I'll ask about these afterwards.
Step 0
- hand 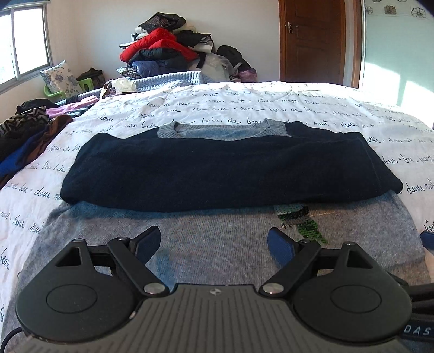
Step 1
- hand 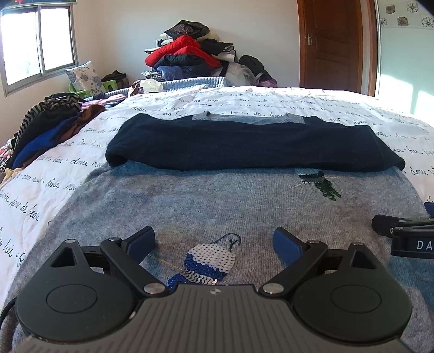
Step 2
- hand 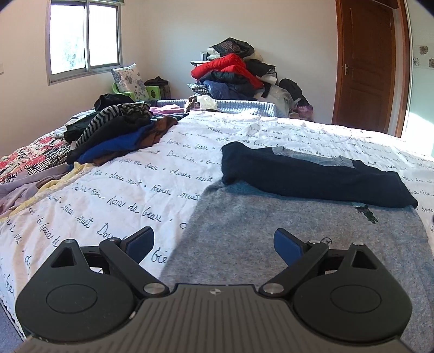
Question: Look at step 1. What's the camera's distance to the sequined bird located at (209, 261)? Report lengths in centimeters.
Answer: 13.5 cm

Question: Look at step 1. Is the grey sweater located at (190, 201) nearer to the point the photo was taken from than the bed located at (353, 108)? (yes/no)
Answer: yes

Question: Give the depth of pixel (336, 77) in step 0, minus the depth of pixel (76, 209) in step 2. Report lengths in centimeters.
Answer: 171.7 cm

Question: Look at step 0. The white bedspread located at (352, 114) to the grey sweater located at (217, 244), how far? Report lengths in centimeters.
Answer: 45.0 cm

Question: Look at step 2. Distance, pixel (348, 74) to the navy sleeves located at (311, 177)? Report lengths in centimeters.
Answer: 249.1 cm

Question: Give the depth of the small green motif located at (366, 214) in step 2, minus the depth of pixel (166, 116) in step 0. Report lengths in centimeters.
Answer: -12.3 cm

